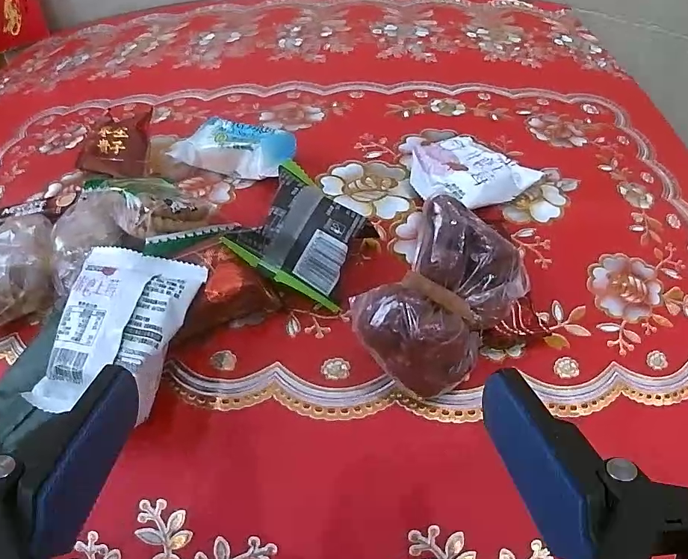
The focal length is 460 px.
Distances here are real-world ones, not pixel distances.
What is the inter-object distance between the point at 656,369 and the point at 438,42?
0.364m

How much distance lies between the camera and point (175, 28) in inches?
19.14

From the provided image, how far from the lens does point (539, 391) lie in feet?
0.588

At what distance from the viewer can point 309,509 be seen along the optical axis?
0.154 m

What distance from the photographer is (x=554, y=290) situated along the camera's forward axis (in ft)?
0.697

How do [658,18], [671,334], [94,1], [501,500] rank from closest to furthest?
[501,500] < [671,334] < [658,18] < [94,1]

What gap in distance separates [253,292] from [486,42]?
1.236 feet

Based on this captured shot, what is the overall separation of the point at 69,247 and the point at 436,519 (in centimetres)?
21.0

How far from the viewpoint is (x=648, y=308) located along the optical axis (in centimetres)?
20.0

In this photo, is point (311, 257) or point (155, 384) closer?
point (155, 384)

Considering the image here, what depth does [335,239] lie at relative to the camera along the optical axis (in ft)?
0.669

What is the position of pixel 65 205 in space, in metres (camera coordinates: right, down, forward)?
(-0.179, -0.046, 0.255)

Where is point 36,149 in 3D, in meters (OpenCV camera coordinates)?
(-0.266, -0.111, 0.322)

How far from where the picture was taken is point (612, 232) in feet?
0.768

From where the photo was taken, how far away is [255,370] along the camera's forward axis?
192 mm

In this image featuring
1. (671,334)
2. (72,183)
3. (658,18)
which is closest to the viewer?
(671,334)

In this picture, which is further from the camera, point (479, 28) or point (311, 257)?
point (479, 28)

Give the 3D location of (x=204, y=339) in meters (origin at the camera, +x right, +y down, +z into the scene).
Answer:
(-0.063, 0.028, 0.202)

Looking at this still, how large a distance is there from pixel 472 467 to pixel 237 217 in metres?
0.179

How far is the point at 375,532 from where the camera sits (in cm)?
14.8

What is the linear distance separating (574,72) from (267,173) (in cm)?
31.9

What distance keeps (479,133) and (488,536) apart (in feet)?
0.834

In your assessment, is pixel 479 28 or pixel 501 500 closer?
pixel 501 500
